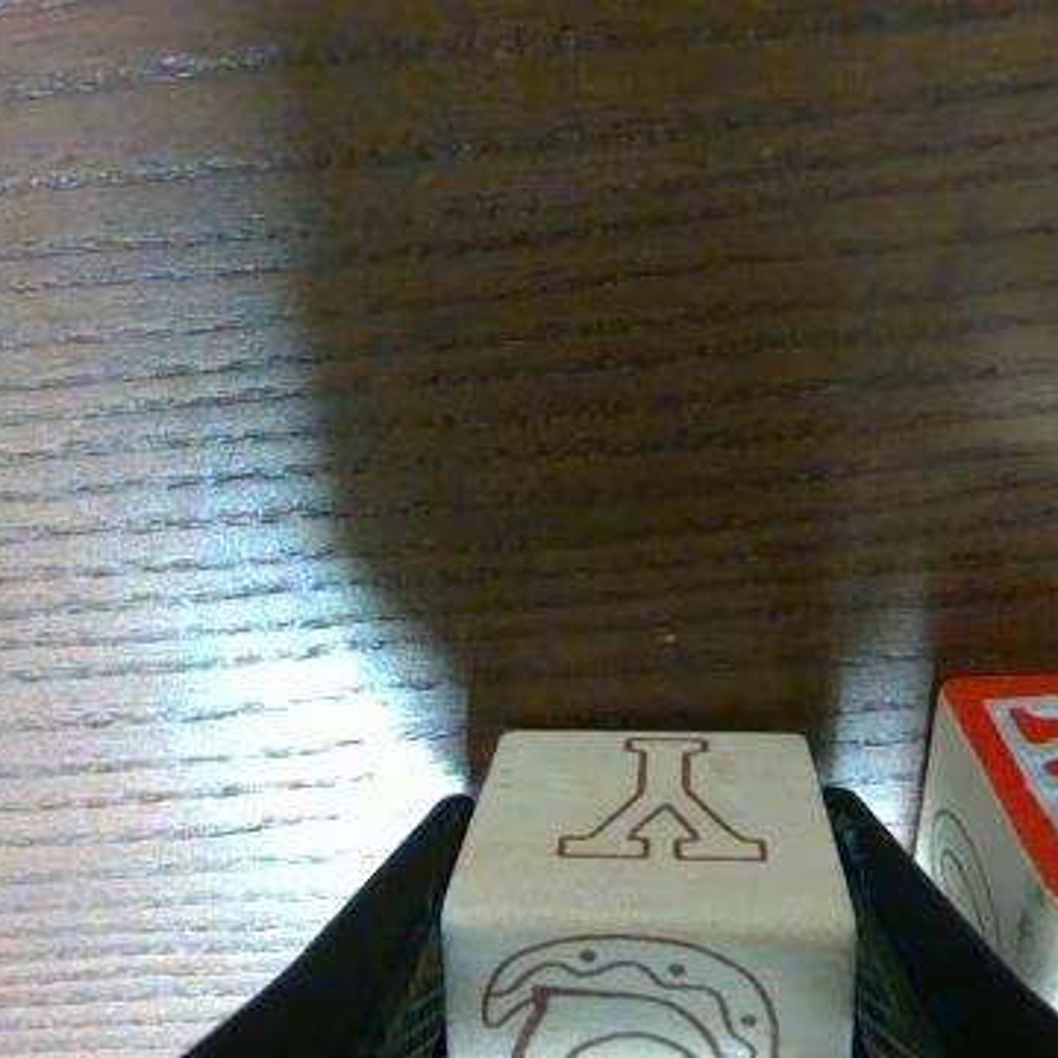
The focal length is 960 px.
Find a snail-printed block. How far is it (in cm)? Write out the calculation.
Position in the image: (650, 924)
Edges: (448, 894), (847, 894)
Apparent size = 847 - 448 = 399 px
Real size ≈ 3.1 cm
Depth = focal length * real size / apparent size = 960 * 3.1 / 399 = 7.5 cm
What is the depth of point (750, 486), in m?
0.087
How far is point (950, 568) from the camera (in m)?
0.090
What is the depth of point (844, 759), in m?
0.100
